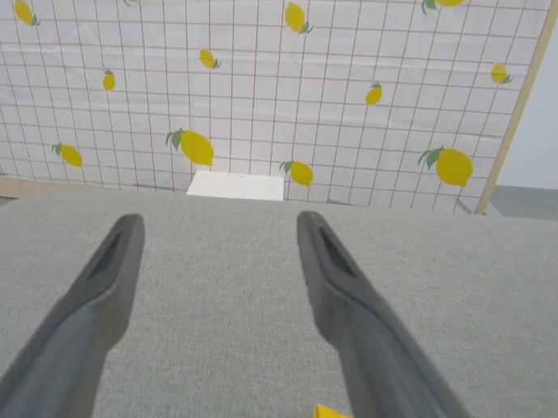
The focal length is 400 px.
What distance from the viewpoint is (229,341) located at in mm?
270

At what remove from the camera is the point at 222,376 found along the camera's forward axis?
24.7 cm

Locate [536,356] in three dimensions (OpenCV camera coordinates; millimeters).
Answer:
(168, 97, 288)

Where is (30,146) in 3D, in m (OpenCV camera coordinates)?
(-0.634, -0.162, 0.908)

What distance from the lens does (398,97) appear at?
2.824 feet

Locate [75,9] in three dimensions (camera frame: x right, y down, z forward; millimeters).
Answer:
(-420, -421, 743)

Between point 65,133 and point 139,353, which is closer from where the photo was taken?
point 139,353

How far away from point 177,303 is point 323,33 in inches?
26.41

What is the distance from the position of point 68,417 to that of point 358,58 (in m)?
0.853

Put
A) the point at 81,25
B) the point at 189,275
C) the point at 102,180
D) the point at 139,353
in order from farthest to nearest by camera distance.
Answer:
the point at 102,180 > the point at 81,25 > the point at 189,275 > the point at 139,353

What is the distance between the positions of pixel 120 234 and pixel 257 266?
0.250 meters

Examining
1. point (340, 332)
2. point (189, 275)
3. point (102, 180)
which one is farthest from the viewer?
point (102, 180)

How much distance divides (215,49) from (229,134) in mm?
191

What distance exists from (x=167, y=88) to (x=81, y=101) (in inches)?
8.45

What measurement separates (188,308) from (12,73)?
33.48 inches

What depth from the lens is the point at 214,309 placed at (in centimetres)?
29.2

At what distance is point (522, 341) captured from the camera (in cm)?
29.9

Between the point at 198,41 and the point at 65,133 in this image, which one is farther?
the point at 65,133

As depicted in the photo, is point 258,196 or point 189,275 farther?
point 258,196

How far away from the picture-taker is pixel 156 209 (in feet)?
1.359

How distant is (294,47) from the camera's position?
803 mm

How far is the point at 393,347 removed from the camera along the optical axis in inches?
2.80

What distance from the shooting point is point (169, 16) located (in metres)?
0.761
